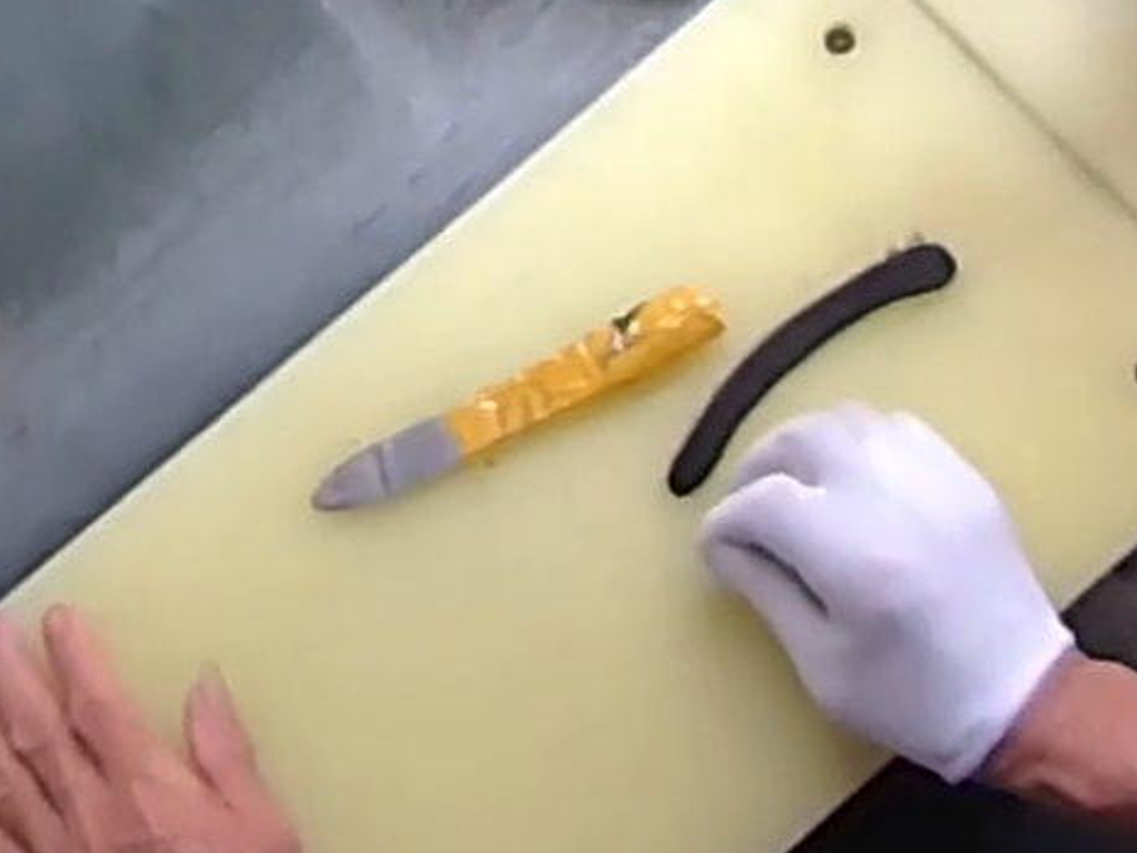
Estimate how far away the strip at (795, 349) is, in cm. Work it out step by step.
Edge pixels: (666, 473), (944, 246)
Actual size across the line of sight ≈ 13.9 cm
Size in the image = √((944 - 666)² + (473 - 246)²) = 359 px
Focal length ≈ 1630 px
Distance = focal length · actual size / size in the image = 1630 · 13.9 / 359 = 63.1 cm
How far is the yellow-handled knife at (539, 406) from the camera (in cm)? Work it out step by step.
Edge pixels: (322, 511), (715, 307)
Actual size across the line of sight ≈ 17.1 cm
Size in the image = √((715 - 322)² + (511 - 307)²) = 443 px
Distance = focal length · actual size / size in the image = 1630 · 17.1 / 443 = 62.9 cm
